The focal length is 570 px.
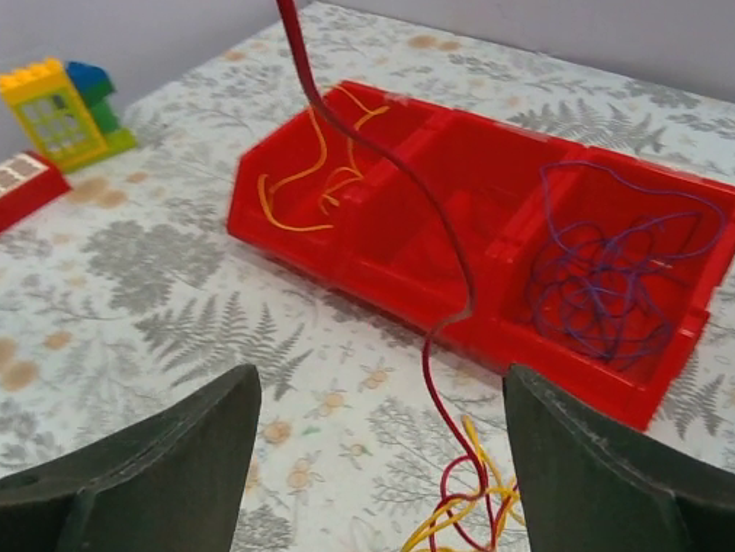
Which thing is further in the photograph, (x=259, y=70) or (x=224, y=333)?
(x=259, y=70)

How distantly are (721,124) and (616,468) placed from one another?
1.968ft

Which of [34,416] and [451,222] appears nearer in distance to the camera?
[34,416]

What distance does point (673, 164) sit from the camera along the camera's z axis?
52.3 cm

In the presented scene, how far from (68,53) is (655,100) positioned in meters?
0.685

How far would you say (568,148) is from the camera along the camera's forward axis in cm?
42.9

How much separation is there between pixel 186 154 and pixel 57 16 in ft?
0.796

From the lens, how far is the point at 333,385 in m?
0.406

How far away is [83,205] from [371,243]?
0.345 meters

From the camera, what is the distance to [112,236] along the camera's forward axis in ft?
1.842

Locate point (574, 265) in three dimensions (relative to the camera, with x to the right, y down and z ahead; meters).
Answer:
(0.162, -0.008, 0.442)

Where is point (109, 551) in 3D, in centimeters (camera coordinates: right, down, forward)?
(-3.2, 3.4, 6.9)

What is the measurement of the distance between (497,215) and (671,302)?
15.9 centimetres

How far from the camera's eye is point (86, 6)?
711 mm

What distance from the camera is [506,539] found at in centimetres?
31.6

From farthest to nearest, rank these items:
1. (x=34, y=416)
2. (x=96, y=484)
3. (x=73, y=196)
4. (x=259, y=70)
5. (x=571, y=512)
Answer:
(x=259, y=70), (x=73, y=196), (x=34, y=416), (x=571, y=512), (x=96, y=484)

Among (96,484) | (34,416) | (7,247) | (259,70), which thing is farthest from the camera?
(259,70)

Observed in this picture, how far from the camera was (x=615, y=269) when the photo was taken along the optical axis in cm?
43.0

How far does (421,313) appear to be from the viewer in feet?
1.298

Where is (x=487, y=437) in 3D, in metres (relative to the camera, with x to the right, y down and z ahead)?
(0.078, 0.105, 0.361)

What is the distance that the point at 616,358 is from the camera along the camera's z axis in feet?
1.259

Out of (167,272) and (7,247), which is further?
(7,247)

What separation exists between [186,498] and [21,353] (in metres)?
0.455
